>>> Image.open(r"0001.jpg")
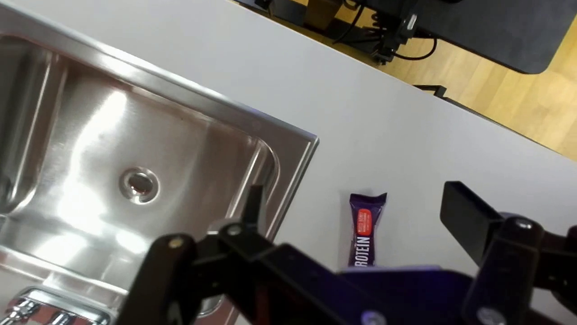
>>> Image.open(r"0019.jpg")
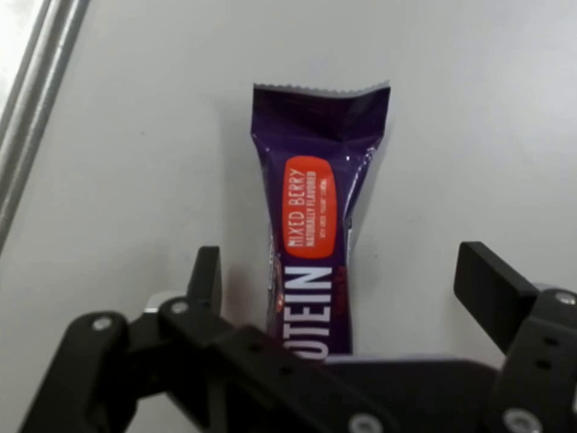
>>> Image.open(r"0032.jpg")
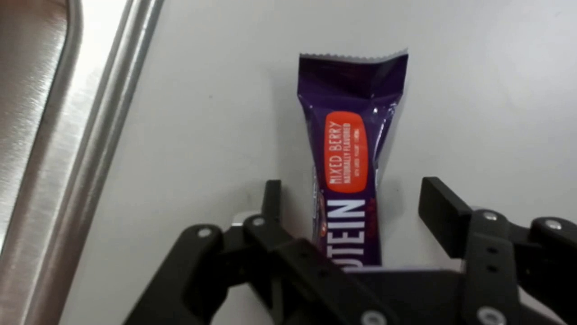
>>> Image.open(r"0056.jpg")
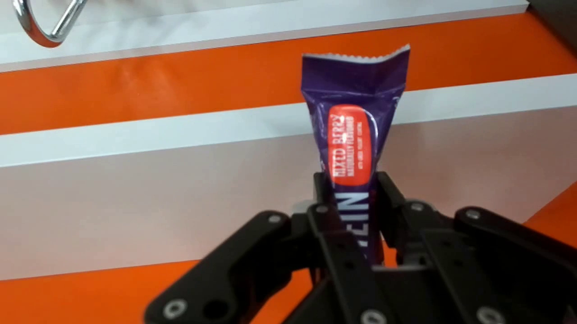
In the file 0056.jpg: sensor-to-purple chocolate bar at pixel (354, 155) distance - 15.0 cm
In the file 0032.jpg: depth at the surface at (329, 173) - 14.9 cm
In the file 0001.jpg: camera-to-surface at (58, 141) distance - 55.5 cm
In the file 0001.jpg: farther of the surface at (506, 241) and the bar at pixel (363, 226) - the bar at pixel (363, 226)
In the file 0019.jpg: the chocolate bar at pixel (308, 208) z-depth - 15.9 cm
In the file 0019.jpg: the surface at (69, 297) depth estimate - 17.1 cm
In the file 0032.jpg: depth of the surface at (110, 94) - 15.5 cm
